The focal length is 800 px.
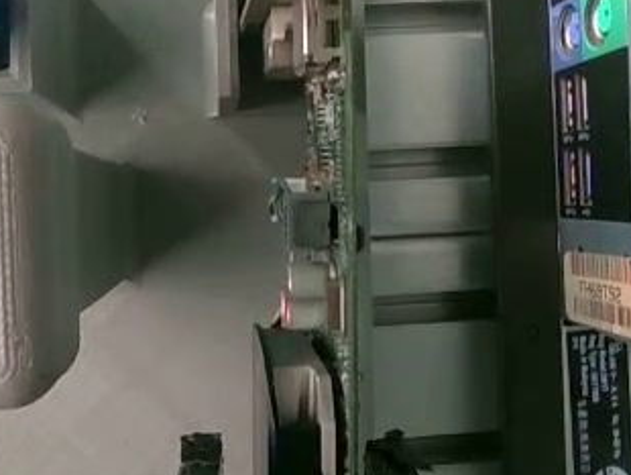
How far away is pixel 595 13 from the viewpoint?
182 mm

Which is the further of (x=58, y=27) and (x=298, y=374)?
(x=58, y=27)

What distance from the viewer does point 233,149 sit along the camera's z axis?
8.30 inches

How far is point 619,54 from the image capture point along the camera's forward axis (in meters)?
0.173

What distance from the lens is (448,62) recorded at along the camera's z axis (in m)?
0.221

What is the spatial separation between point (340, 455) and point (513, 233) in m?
0.094

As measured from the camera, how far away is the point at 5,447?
20.8cm

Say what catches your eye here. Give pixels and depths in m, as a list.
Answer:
- gpu [312,227]: 0.142 m

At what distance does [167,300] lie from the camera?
0.693ft

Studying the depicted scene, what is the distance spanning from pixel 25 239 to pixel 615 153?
0.141 m

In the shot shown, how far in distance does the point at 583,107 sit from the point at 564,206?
2.6cm

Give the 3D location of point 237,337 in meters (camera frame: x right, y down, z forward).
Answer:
(-0.021, 0.026, 0.214)

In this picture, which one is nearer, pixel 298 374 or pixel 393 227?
pixel 298 374

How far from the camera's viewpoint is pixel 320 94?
153 millimetres

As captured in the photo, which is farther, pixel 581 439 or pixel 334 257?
pixel 581 439

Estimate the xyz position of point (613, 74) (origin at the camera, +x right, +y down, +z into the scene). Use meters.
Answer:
(0.064, -0.035, 0.176)

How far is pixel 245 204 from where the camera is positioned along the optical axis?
0.212 meters

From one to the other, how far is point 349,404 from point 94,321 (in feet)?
0.314
